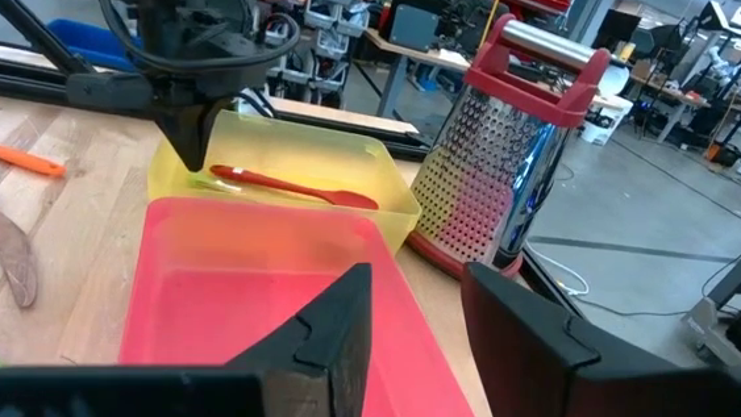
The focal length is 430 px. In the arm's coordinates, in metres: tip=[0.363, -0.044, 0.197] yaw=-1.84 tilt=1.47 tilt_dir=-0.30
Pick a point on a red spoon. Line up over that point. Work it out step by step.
Red spoon: pixel (242, 176)
Where the gripper would land: below the picture
Offset right in the picture ≈ -0.123 m
Offset up in the picture ≈ 0.364 m
Picture right, in the arm's axes = (cos(yaw), sin(yaw)) = (cos(-1.84), sin(-1.84)) = (-0.266, -0.964)
Picture up, in the arm's axes = (-sin(yaw), cos(yaw)) = (0.964, -0.266)
Move = offset right * picture right + offset up * picture up = -0.123 * (-0.266, -0.964) + 0.364 * (0.964, -0.266) = (0.384, 0.022) m
Target = tip + move = (0.363, -0.044) + (0.384, 0.022) = (0.747, -0.022) m
Length of the move = sqrt(0.384^2 + 0.022^2) = 0.385 m
Lined up before the move (within 0.02 m)? 0.385 >= 0.02, so no
